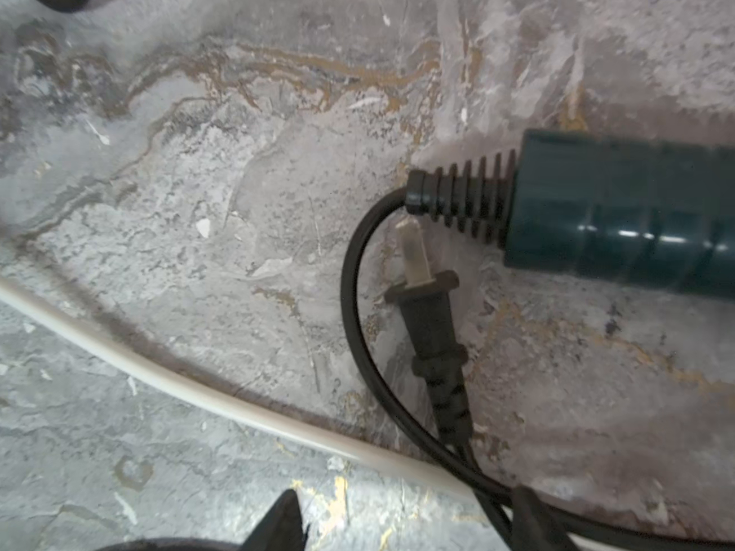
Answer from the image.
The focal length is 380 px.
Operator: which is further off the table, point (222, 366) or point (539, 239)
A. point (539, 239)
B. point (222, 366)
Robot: A.
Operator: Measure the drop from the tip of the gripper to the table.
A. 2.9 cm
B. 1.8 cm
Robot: A.
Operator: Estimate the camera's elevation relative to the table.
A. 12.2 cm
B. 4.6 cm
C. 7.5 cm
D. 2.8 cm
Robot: A.
